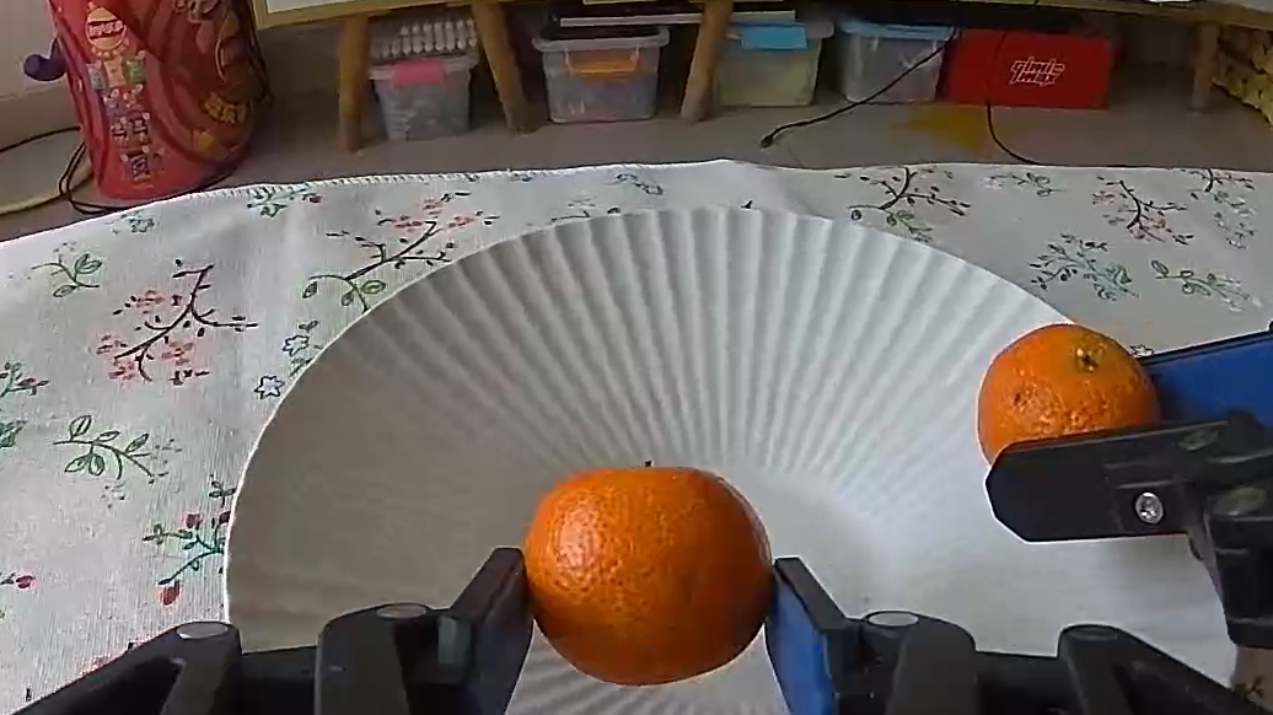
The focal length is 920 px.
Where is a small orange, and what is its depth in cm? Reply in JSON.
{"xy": [644, 563], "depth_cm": 13.3}
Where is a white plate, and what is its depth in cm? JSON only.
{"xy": [800, 358], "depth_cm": 24.5}
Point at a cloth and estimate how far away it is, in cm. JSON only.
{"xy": [9, 485], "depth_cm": 21.8}
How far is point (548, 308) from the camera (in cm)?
24.4
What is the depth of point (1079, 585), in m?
0.179
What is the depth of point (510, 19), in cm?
108.7
